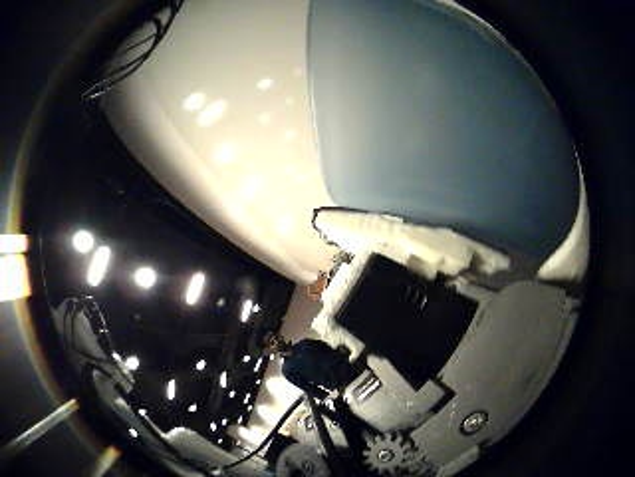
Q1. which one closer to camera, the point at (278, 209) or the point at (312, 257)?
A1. The point at (278, 209)

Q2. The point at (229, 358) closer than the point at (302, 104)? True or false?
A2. False

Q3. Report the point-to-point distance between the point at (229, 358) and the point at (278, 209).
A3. ~4.6 m

